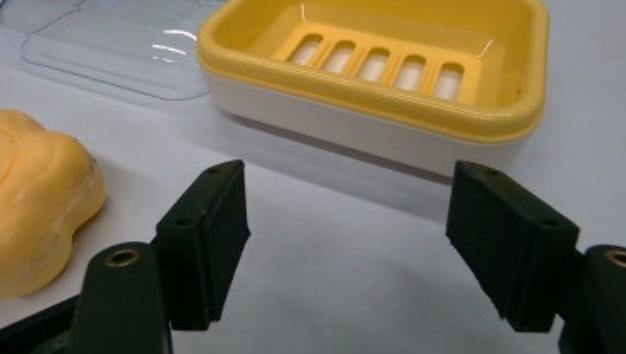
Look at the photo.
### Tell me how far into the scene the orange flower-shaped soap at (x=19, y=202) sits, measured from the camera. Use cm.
10.3 cm

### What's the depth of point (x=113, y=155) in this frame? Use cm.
15.4 cm

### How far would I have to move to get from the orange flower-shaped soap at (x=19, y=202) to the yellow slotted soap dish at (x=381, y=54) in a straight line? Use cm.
15.4 cm

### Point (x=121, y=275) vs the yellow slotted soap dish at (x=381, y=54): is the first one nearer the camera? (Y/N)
Y

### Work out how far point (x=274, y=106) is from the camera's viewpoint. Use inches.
5.4 in

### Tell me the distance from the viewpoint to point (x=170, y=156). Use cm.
15.2 cm

